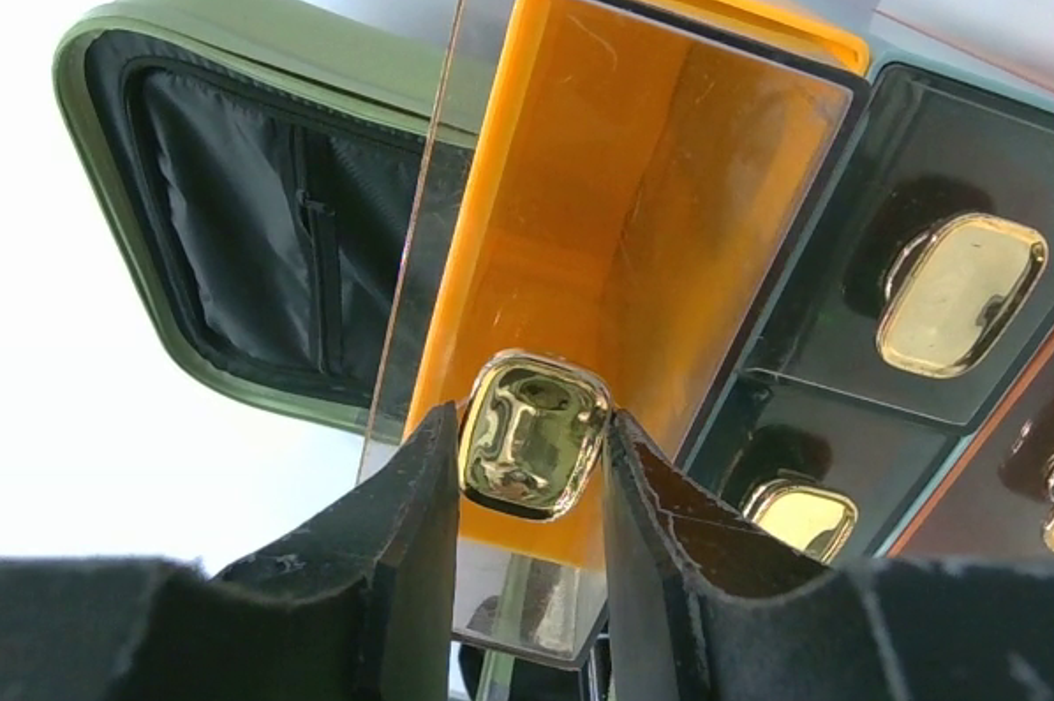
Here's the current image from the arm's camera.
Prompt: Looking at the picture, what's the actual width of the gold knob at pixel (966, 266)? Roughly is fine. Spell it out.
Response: twenty-eight millimetres

